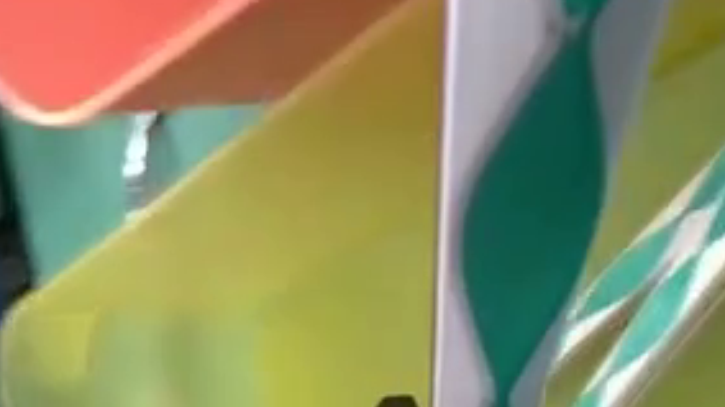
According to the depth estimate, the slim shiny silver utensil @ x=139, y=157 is 9.9 inches from the camera.
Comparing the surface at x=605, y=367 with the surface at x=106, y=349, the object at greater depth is the surface at x=106, y=349.
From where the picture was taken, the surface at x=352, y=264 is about 7.7 inches away.
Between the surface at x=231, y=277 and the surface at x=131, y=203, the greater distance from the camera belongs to the surface at x=131, y=203.
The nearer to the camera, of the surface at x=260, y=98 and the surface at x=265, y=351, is the surface at x=260, y=98.
